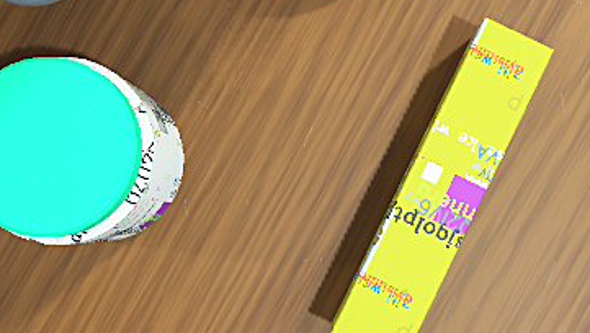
- From this vantage point, how far off is the spot at 80,123 (metres)?
- 0.385 m.
- What's the distance to the spot at 450,209 from the camera position (metres)?
- 0.423 m.
- how far away is the spot at 92,85 from the spot at 450,209
(in metres)
- 0.182 m.
- Find the distance between the spot at 92,85 and the camera. (in metres)
- 0.385 m.
- How much distance separates the camera from the spot at 427,216 (metres)?
- 0.424 m.
- What's the depth to the spot at 138,245 (metres)?
- 0.480 m.
- Give me the range from the camera to the spot at 216,49. (in metres)
- 0.484 m.
